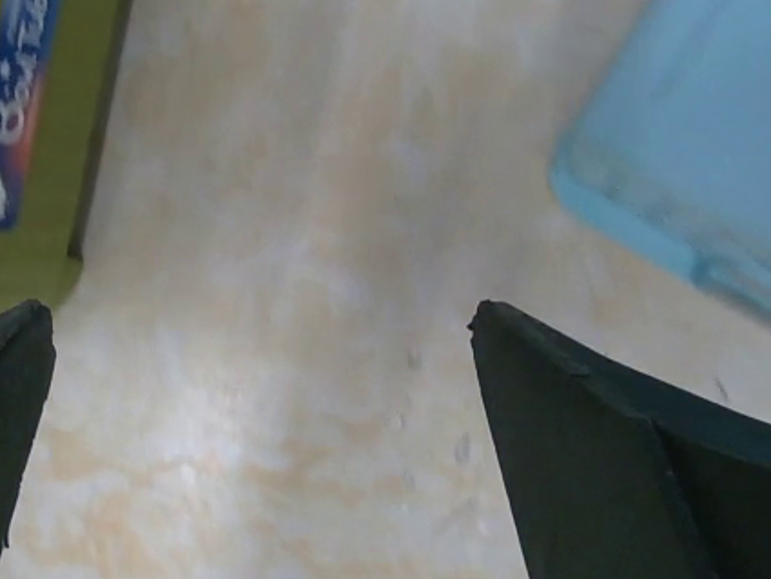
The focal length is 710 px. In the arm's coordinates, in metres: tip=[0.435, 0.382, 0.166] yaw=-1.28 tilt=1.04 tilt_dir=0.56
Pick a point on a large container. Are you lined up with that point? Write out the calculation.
Large container: pixel (713, 155)
Where the gripper would land, going straight down: (418, 310)
Error right in the picture ≈ 0.104 m
Error up in the picture ≈ 0.054 m
Picture right, in the arm's axes = (cos(yaw), sin(yaw)) = (cos(-1.28), sin(-1.28)) = (0.287, -0.958)
Picture up, in the arm's axes = (-sin(yaw), cos(yaw)) = (0.958, 0.287)
Move = error right · picture right + error up · picture up = 0.104 · (0.287, -0.958) + 0.054 · (0.958, 0.287) = (0.082, -0.084) m
Target = tip + move = (0.435, 0.382) + (0.082, -0.084) = (0.517, 0.298) m
Length of the move = √(0.082² + (-0.084)²) = 0.117 m
Lined up (within 0.02 m)? 0.117 ≥ 0.02, so no
